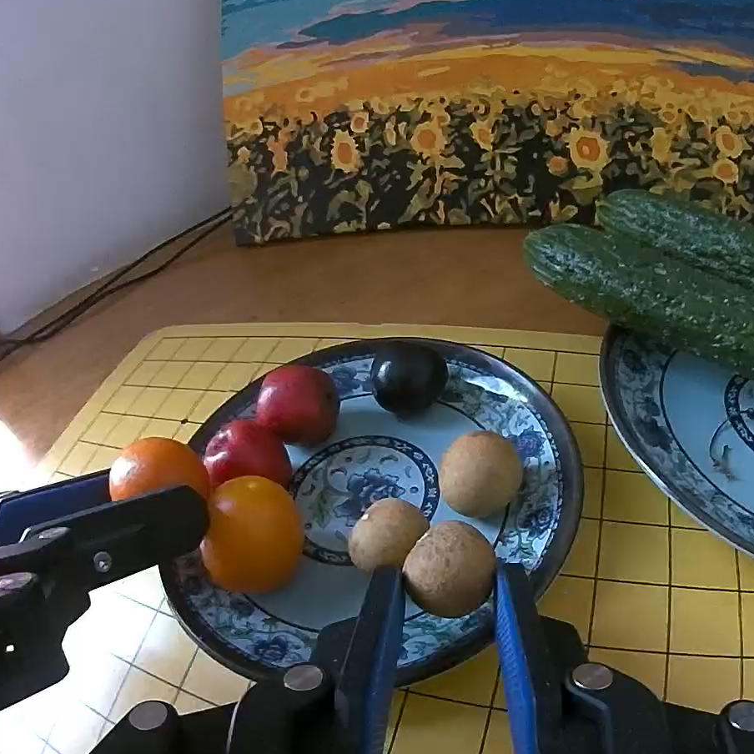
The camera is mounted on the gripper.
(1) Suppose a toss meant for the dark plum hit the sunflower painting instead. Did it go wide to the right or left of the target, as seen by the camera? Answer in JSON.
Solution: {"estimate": "right"}
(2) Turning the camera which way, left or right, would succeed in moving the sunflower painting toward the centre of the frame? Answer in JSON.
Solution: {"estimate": "right"}
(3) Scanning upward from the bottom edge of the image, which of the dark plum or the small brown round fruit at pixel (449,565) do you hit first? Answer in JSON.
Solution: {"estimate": "the small brown round fruit"}
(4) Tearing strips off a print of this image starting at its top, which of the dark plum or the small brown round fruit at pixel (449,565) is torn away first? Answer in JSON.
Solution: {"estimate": "the dark plum"}
